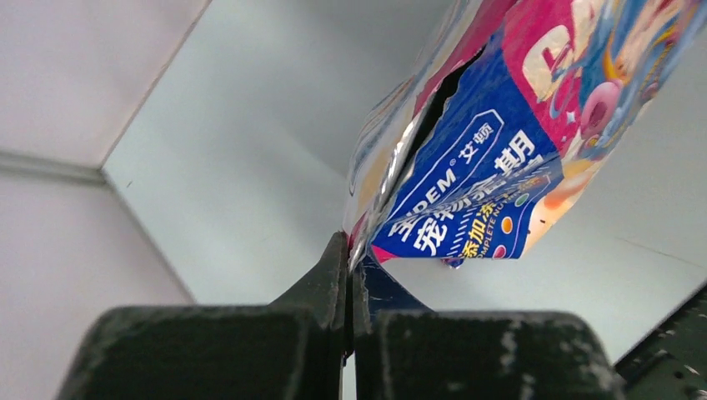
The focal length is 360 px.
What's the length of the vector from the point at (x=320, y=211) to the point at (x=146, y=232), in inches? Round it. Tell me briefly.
They're about 13 in apart.

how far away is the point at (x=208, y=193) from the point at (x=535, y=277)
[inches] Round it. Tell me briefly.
Roughly 17 in.

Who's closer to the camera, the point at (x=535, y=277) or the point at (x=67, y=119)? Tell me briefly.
The point at (x=535, y=277) is nearer the lens.

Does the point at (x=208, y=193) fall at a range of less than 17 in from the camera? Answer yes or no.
No.

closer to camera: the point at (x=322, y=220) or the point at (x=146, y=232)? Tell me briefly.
The point at (x=322, y=220), I think.

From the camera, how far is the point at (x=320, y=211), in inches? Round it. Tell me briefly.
The depth is 18 in.

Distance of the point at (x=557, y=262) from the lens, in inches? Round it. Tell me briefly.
14 in, roughly.

